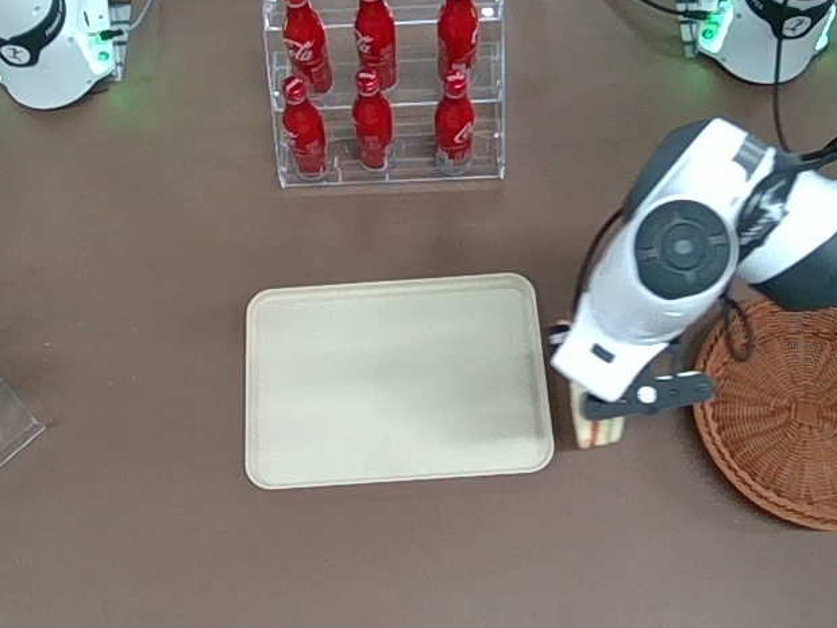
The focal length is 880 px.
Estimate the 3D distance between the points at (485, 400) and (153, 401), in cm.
42.4
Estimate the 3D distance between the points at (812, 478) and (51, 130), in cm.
112.8
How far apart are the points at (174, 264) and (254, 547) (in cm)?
40.2
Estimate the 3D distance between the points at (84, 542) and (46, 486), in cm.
8.8
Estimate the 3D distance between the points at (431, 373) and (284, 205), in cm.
32.3
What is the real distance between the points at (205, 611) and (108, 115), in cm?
72.6
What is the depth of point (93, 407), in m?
1.129
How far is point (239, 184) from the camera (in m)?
1.244
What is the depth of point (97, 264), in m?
1.207
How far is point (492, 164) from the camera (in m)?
1.233
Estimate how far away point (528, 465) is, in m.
1.067
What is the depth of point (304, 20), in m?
1.067
